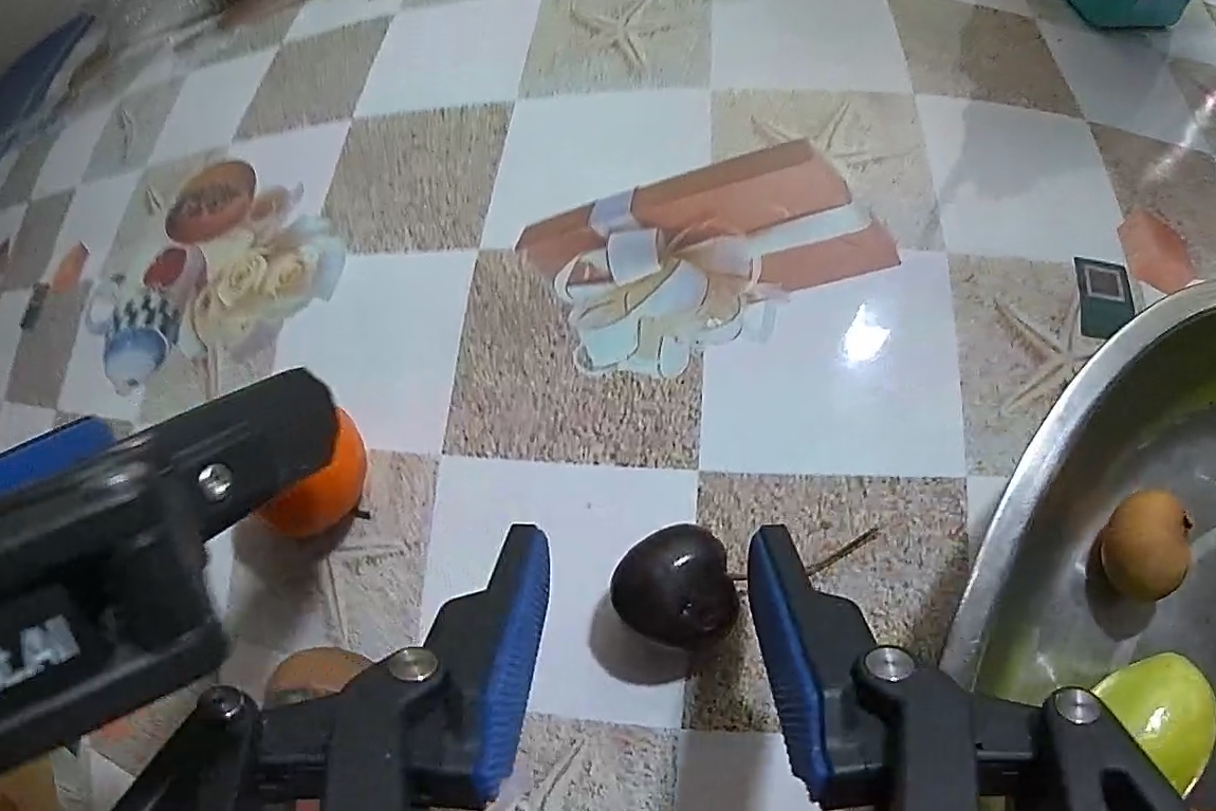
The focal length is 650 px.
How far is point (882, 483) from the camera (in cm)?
14.7
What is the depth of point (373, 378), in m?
0.176
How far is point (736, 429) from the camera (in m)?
0.157
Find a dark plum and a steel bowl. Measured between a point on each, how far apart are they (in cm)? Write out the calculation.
Dark plum: at (676, 586), depth ≈ 12.7 cm
Steel bowl: at (1076, 397), depth ≈ 11.5 cm
Offset across the image ≈ 9.3 cm
Depth offset = 12.7 - 11.5 = 1.2 cm
Straight-line distance = √(offset across the image² + depth offset²) = √(9.3² + 1.2²) = 9.4 cm
